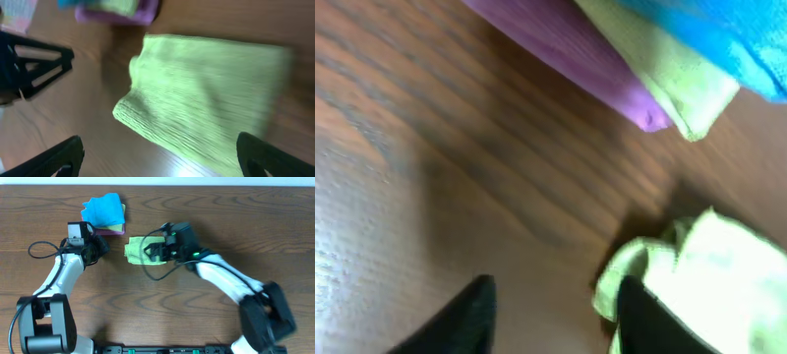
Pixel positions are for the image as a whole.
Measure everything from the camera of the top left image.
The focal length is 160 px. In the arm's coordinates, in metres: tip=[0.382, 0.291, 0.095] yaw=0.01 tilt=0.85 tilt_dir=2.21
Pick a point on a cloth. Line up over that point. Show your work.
Cloth: pixel (206, 93)
Spot straight below the gripper: (202, 137)
Offset right in the picture ≈ 0.006 m
Offset up in the picture ≈ 0.045 m
Picture right, in the arm's axes = (cos(yaw), sin(yaw)) = (cos(0.01), sin(0.01)) = (1.000, 0.010)
Picture up, in the arm's axes = (-sin(yaw), cos(yaw)) = (-0.010, 1.000)
Move = offset right × picture right + offset up × picture up = 0.006 × (1.000, 0.010) + 0.045 × (-0.010, 1.000) = (0.006, 0.045) m
New position = tip + move = (0.382, 0.291) + (0.006, 0.045) = (0.388, 0.336) m
Distance to move = √(0.006² + 0.045²) = 0.045 m
Lined up to begin with (within 0.02 m)? 0.045 ≥ 0.02, so no
